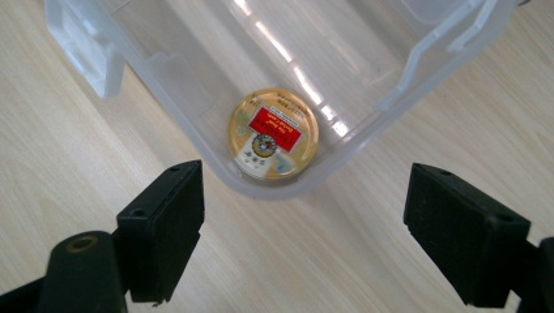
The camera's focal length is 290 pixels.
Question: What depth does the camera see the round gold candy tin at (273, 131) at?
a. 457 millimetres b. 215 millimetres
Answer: b. 215 millimetres

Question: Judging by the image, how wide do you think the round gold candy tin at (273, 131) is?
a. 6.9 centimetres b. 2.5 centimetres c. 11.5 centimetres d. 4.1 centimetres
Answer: a. 6.9 centimetres

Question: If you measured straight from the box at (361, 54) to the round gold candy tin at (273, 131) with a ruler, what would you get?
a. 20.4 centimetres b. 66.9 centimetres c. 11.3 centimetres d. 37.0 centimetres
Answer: c. 11.3 centimetres

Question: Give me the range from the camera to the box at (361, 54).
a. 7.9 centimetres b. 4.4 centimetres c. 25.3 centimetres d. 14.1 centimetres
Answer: c. 25.3 centimetres

